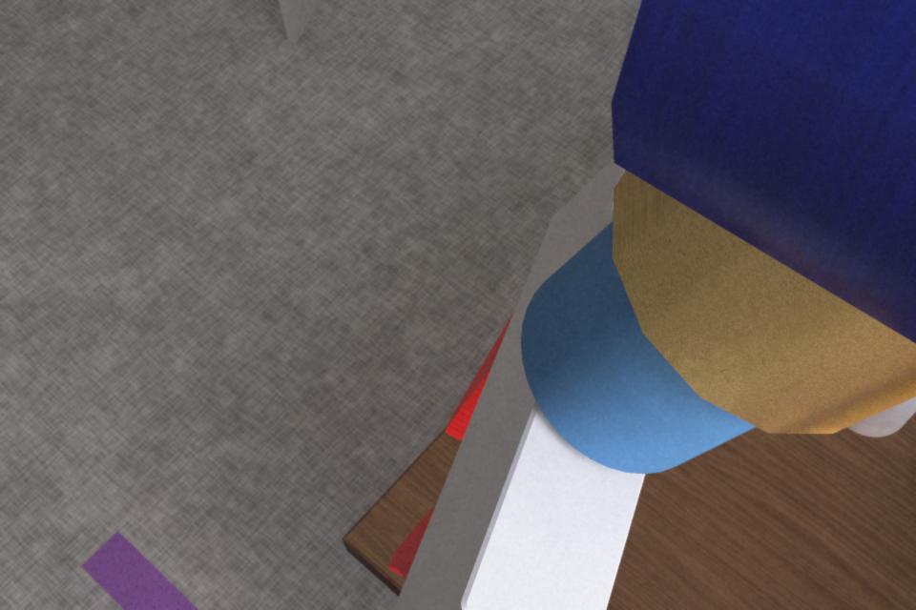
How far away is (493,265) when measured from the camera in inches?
69.58

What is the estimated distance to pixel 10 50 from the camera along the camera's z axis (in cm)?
200.8

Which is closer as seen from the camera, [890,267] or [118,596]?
[890,267]

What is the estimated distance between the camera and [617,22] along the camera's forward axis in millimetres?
2010

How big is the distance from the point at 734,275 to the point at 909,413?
55.6cm

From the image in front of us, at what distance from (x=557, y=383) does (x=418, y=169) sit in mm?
1643

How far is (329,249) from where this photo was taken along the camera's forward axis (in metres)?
1.79

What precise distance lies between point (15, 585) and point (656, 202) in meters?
1.55

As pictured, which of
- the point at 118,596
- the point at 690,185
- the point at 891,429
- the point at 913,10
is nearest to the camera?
the point at 913,10

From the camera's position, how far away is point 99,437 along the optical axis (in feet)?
5.38

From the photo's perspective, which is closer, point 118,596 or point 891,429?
point 118,596

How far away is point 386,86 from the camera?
1950 millimetres

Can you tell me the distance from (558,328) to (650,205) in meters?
0.05

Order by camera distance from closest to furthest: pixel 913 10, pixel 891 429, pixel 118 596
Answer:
pixel 913 10 → pixel 118 596 → pixel 891 429

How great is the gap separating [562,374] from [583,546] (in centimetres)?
3.9

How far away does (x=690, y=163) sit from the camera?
162mm

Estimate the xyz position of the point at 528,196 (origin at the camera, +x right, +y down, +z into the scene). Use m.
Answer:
(0.117, -0.181, 1.830)

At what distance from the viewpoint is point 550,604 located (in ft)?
0.76

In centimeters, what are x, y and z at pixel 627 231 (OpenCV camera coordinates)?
(3.1, -1.4, 20.3)

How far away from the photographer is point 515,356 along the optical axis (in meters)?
0.29

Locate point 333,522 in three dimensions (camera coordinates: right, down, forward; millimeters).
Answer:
(-179, 313, 1568)

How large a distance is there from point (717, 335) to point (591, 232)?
103 mm
